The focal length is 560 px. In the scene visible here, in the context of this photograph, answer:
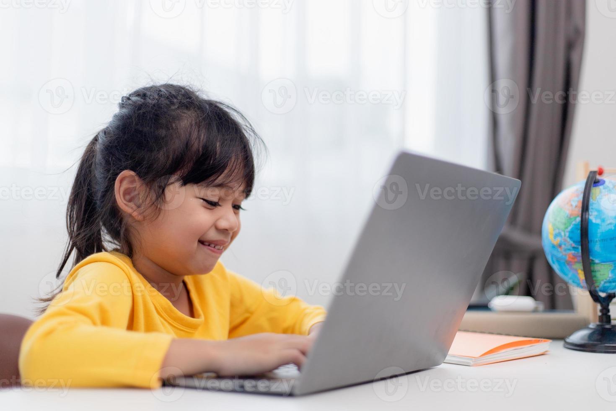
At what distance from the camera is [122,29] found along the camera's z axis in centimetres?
150

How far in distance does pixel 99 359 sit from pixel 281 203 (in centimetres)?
112

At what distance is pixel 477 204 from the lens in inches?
25.9

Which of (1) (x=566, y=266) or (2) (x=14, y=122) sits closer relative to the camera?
(1) (x=566, y=266)

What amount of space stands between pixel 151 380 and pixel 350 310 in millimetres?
218

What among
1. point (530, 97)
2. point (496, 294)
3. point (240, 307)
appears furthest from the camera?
point (530, 97)

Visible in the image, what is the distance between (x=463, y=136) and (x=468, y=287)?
1.36 meters

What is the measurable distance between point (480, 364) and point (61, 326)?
0.57 metres

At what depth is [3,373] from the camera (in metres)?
0.87

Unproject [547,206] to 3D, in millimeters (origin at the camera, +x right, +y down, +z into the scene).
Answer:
(836, 5, 1949)

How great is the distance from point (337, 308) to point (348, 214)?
1.26m

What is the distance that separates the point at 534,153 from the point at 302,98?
85cm

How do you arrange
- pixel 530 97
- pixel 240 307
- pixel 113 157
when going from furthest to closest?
pixel 530 97, pixel 240 307, pixel 113 157

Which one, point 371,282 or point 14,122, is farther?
point 14,122

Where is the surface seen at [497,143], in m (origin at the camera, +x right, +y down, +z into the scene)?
(0.68, -0.22, 2.00)

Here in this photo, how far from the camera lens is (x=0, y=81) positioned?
1.41 metres

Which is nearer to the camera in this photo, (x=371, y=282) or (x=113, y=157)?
(x=371, y=282)

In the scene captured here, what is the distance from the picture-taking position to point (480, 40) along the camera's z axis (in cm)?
203

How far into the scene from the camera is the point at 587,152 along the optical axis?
6.87ft

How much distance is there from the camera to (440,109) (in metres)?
1.97

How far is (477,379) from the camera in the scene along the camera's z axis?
706 millimetres

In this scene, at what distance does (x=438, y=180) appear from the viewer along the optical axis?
0.57 meters

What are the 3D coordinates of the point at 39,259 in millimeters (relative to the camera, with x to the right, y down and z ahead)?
(-679, 136, 1415)
